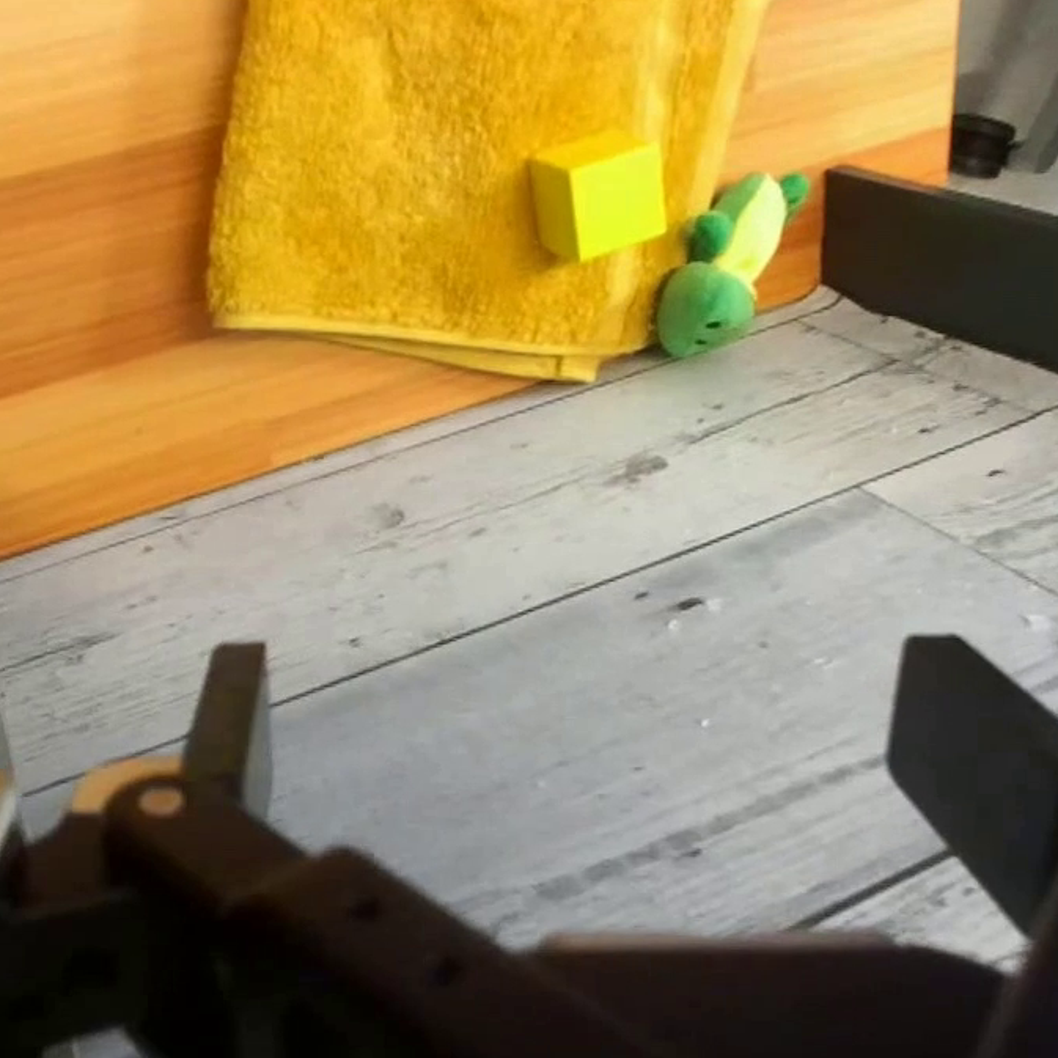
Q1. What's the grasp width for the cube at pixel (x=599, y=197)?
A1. ~4.1 centimetres

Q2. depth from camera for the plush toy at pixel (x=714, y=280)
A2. ~38.6 centimetres

